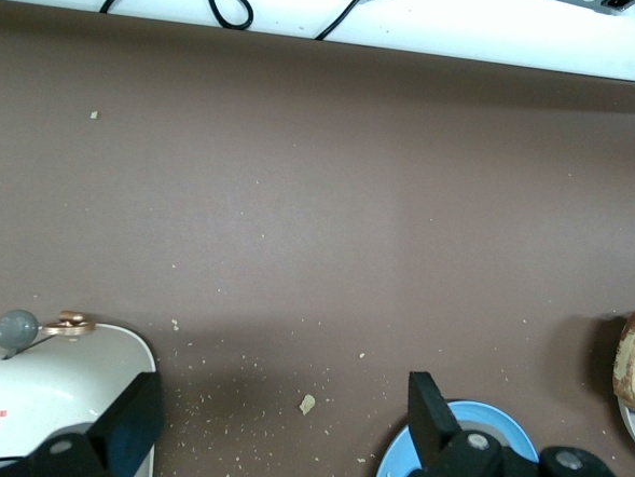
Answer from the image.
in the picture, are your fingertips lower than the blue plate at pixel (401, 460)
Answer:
no
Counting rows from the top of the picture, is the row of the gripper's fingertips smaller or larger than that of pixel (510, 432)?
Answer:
smaller
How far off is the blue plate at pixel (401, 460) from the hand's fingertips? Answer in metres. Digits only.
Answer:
0.345
